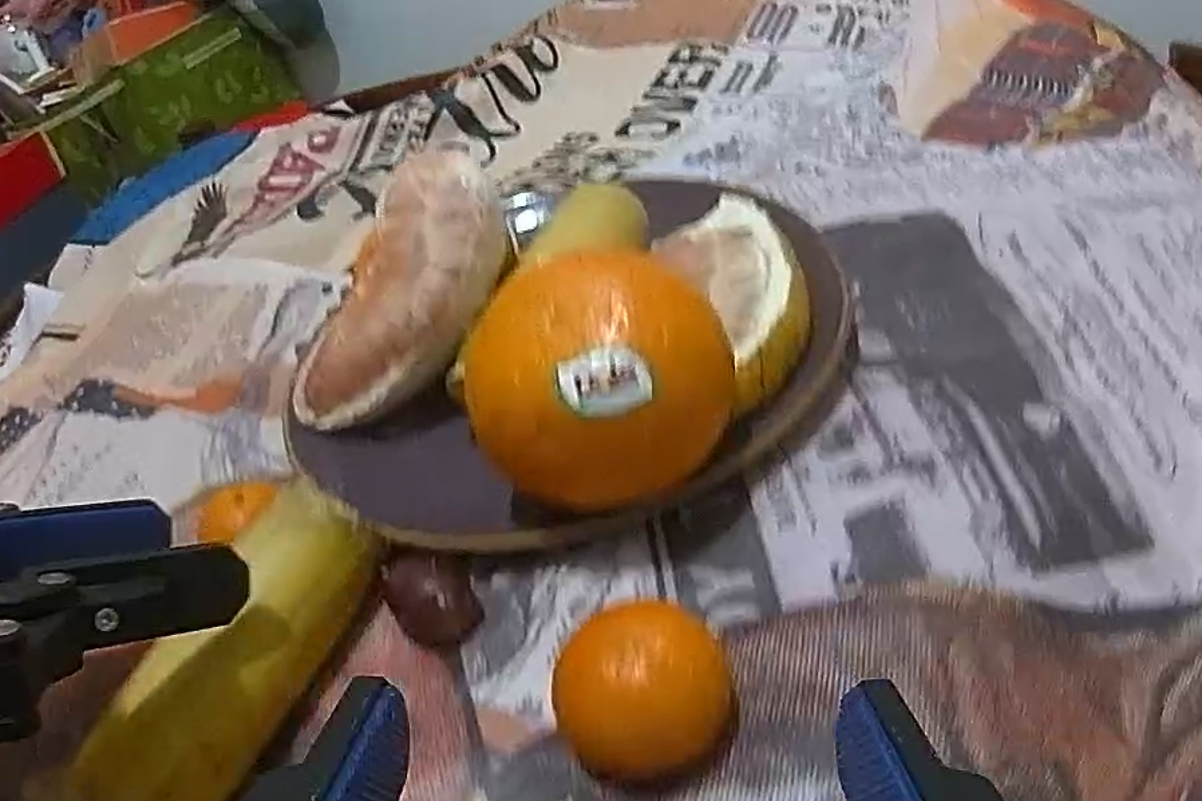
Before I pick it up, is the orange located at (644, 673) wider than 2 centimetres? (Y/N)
Y
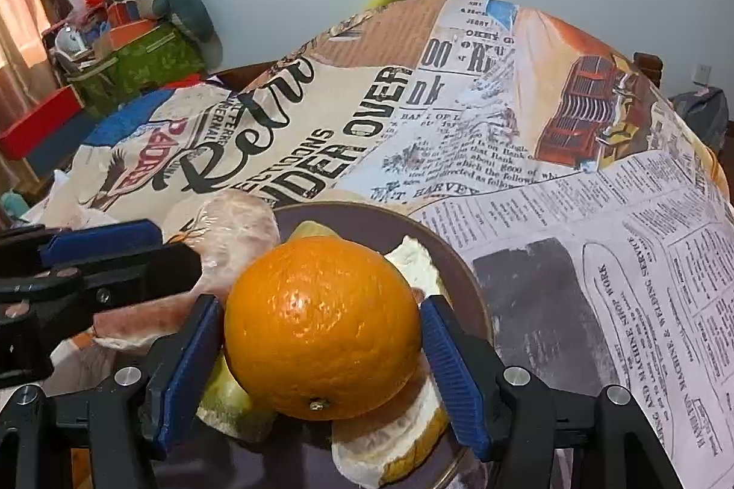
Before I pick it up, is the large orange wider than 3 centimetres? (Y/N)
Y
